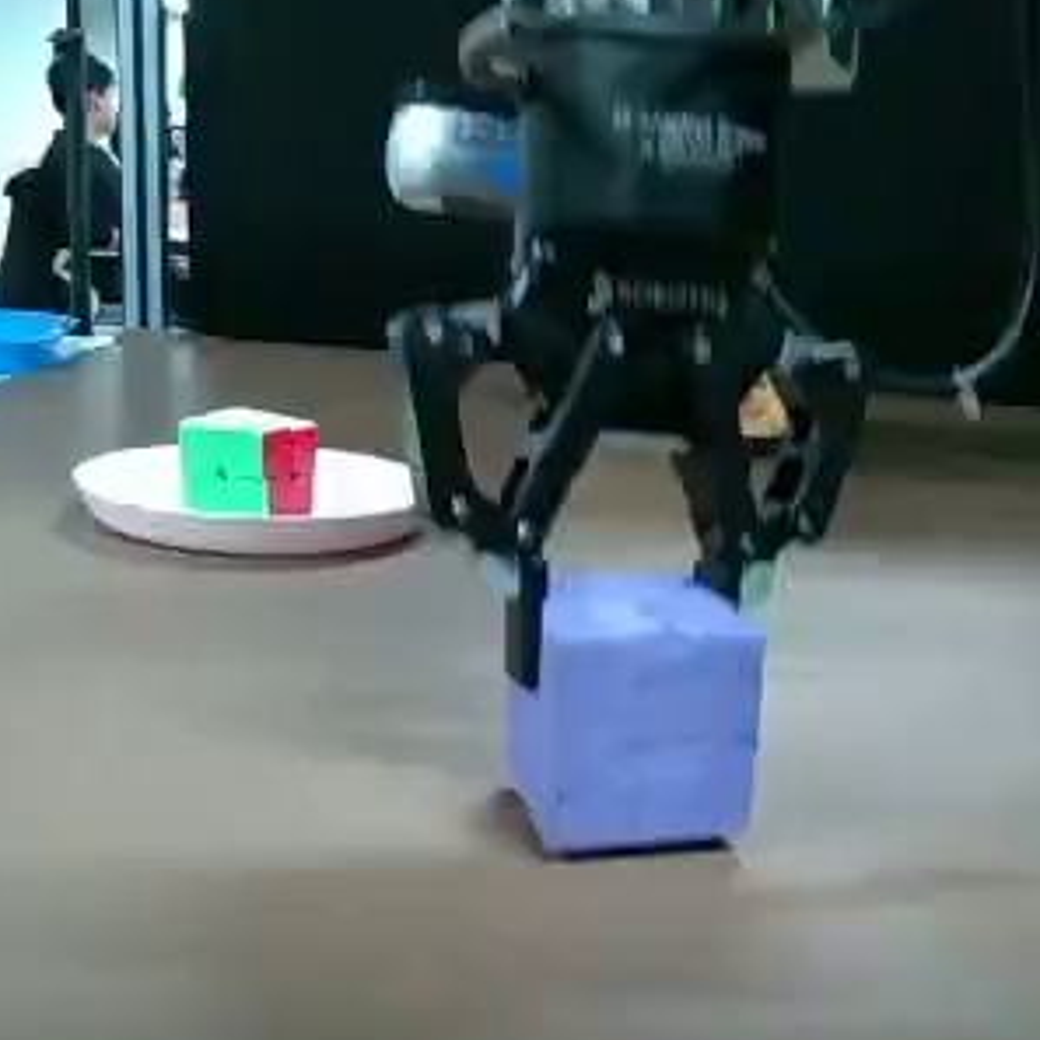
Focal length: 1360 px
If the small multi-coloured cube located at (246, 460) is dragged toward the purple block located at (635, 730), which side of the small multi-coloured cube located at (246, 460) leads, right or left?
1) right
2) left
1
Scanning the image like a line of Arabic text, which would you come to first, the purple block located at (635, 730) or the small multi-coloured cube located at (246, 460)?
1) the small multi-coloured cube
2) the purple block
2
